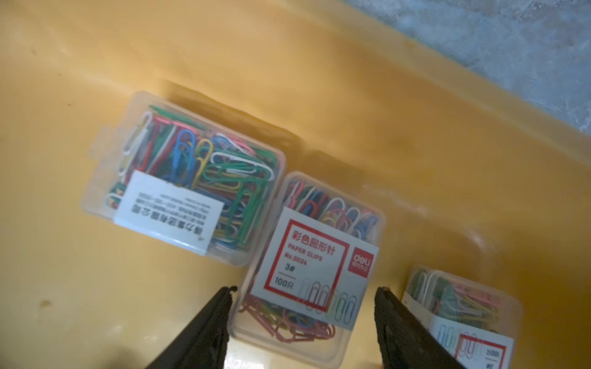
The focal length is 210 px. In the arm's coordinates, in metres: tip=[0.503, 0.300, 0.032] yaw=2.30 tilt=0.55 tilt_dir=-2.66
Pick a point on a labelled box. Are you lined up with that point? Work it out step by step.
Labelled box: at (307, 265)
Where the gripper would land: (301, 300)
Gap right in the image ≈ 0.001 m
Gap up in the image ≈ 0.018 m
Image right, in the arm's axes = (cos(yaw), sin(yaw)) = (cos(2.30), sin(2.30)) = (-0.666, 0.746)
Image up, in the arm's axes = (-sin(yaw), cos(yaw)) = (-0.746, -0.666)
Move = gap right × image right + gap up × image up = 0.001 × (-0.666, 0.746) + 0.018 × (-0.746, -0.666) = (-0.014, -0.011) m
New position = tip + move = (0.503, 0.300) + (-0.014, -0.011) = (0.489, 0.289) m
Distance to move = √((-0.014)² + (-0.011)²) = 0.018 m
Lined up (within 0.02 m)? 0.018 < 0.02, so yes
